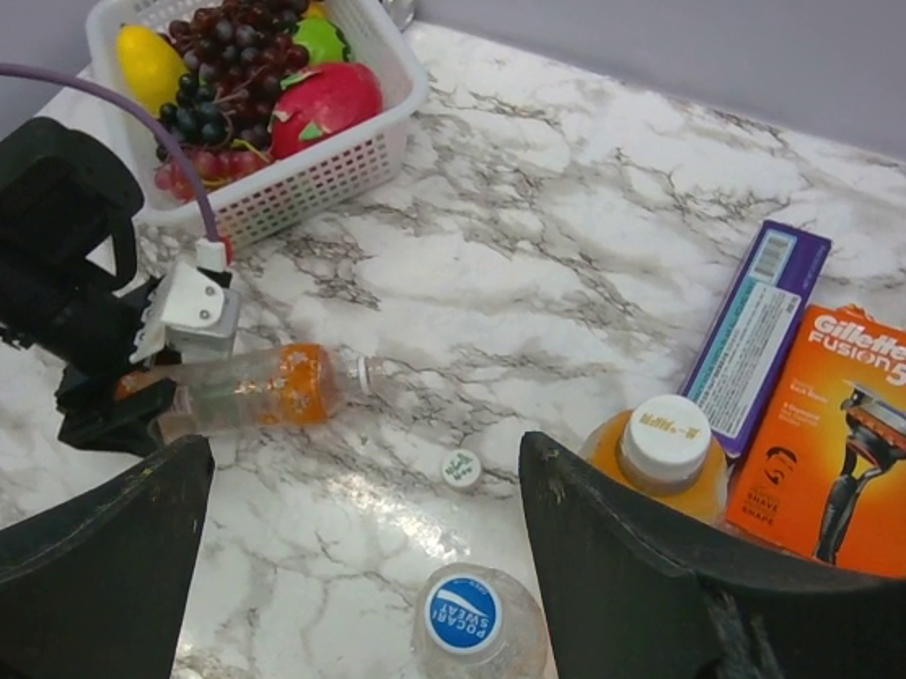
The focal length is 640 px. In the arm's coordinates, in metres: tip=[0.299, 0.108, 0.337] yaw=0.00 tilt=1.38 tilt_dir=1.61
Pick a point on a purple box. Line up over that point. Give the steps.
Purple box: pixel (756, 331)
Going straight down, the gripper lands at: (474, 620)
Gap right in the image ≈ 0.210 m
Gap up in the image ≈ 0.173 m
Image right, in the arm's axes = (cos(yaw), sin(yaw)) = (cos(0.00), sin(0.00)) = (1.000, 0.000)
Image up, in the arm's axes = (-sin(yaw), cos(yaw)) = (0.000, 1.000)
Move = gap right · image right + gap up · image up = 0.210 · (1.000, 0.000) + 0.173 · (0.000, 1.000) = (0.210, 0.173) m
Target = tip + move = (0.299, 0.108) + (0.210, 0.173) = (0.509, 0.281) m
Distance to move = √(0.210² + 0.173²) = 0.272 m
Lined up to begin with (within 0.02 m)? 0.272 ≥ 0.02, so no
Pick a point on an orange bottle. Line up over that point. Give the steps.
Orange bottle: pixel (667, 446)
Going straight down, the gripper lands at: (474, 620)
Gap right in the image ≈ 0.092 m
Gap up in the image ≈ 0.032 m
Image right, in the arm's axes = (cos(yaw), sin(yaw)) = (cos(0.00), sin(0.00)) = (1.000, 0.000)
Image up, in the arm's axes = (-sin(yaw), cos(yaw)) = (0.000, 1.000)
Move = gap right · image right + gap up · image up = 0.092 · (1.000, 0.000) + 0.032 · (0.000, 1.000) = (0.092, 0.032) m
Target = tip + move = (0.299, 0.108) + (0.092, 0.032) = (0.391, 0.140) m
Distance to move = √(0.092² + 0.032²) = 0.097 m
Lined up to begin with (within 0.02 m)? 0.097 ≥ 0.02, so no
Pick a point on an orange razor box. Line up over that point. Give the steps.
Orange razor box: pixel (841, 442)
Going straight down, the gripper lands at: (474, 620)
Gap right in the image ≈ 0.246 m
Gap up in the image ≈ 0.096 m
Image right, in the arm's axes = (cos(yaw), sin(yaw)) = (cos(0.00), sin(0.00)) = (1.000, 0.000)
Image up, in the arm's axes = (-sin(yaw), cos(yaw)) = (0.000, 1.000)
Move = gap right · image right + gap up · image up = 0.246 · (1.000, 0.000) + 0.096 · (0.000, 1.000) = (0.246, 0.096) m
Target = tip + move = (0.299, 0.108) + (0.246, 0.096) = (0.545, 0.204) m
Distance to move = √(0.246² + 0.096²) = 0.264 m
Lined up to begin with (within 0.02 m)? 0.264 ≥ 0.02, so no
